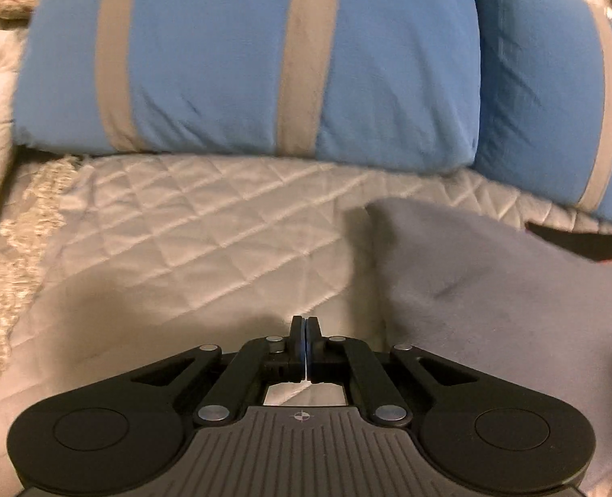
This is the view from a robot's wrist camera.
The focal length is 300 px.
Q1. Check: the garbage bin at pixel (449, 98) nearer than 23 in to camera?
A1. no garbage bin in this image

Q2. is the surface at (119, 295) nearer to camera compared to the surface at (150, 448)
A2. no

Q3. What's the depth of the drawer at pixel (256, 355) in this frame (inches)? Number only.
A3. no drawer in view

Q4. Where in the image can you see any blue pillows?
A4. (303, 73)

